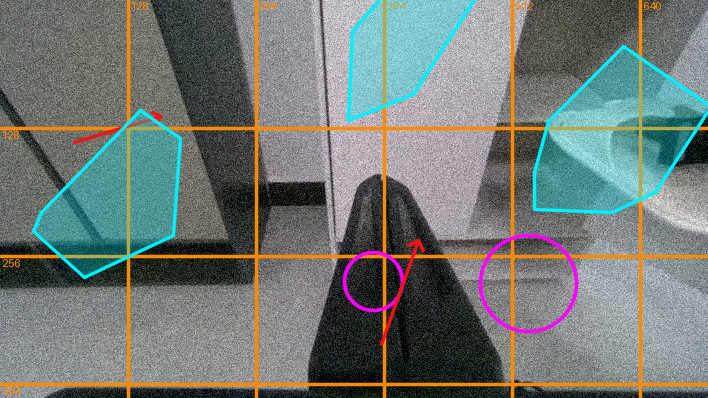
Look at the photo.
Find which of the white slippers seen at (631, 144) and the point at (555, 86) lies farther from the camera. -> point at (555, 86)
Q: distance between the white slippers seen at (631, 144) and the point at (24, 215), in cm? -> 78.7
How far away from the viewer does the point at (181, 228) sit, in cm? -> 56.7
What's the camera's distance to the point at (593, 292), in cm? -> 67.2
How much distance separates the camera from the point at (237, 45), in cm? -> 59.3
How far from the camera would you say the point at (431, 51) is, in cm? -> 40.4
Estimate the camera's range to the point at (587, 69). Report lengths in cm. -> 58.6
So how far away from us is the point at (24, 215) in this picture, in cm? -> 54.8
